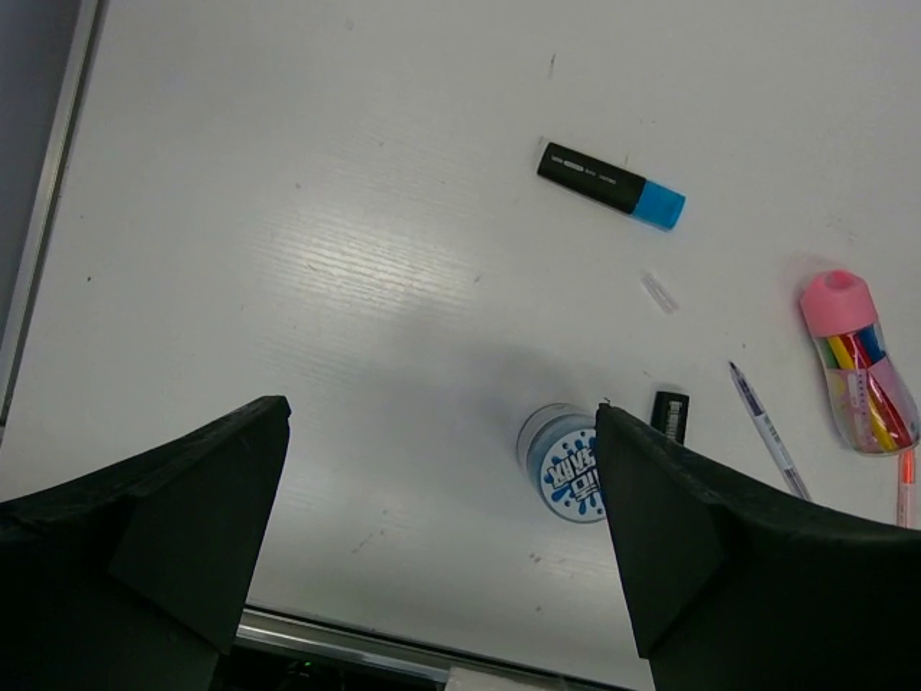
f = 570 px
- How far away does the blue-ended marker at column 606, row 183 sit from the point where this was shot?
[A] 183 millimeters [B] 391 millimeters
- B
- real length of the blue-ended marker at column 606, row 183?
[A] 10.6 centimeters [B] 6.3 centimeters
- A
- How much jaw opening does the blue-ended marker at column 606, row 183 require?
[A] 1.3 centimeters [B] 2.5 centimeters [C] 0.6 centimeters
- B
